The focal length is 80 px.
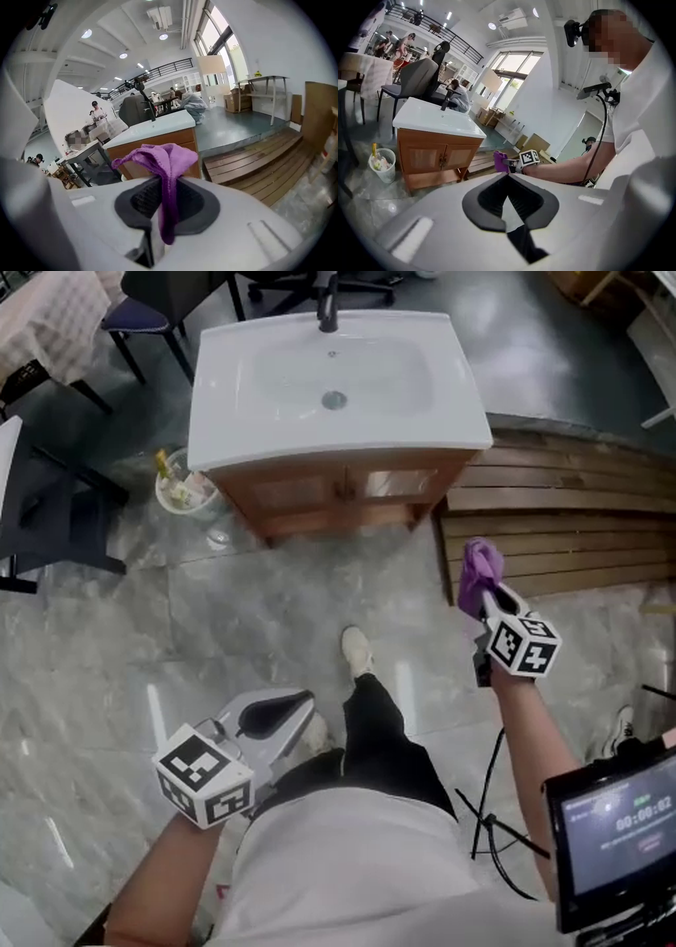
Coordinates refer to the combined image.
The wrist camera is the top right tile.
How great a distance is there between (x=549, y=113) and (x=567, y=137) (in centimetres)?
98.6

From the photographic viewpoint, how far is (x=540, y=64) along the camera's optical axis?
2658mm

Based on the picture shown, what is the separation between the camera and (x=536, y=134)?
259.8cm

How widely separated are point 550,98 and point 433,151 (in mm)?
3183

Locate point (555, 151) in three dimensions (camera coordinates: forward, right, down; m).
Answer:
(2.281, 1.555, 0.548)

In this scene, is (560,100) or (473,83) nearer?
(560,100)

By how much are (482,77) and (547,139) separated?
3368 mm

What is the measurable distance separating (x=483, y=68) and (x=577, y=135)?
21.850 feet

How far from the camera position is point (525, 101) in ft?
9.487

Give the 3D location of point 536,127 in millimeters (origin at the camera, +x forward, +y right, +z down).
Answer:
(2642, 1027, -265)

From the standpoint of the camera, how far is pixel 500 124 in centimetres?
314.8

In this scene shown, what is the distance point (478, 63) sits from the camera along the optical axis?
5.042 m

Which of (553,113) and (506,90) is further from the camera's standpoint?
(506,90)

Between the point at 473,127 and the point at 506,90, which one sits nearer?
the point at 473,127

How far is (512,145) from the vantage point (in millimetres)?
2715

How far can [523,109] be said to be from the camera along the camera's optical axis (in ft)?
9.596

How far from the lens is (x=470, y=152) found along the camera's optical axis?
697 mm

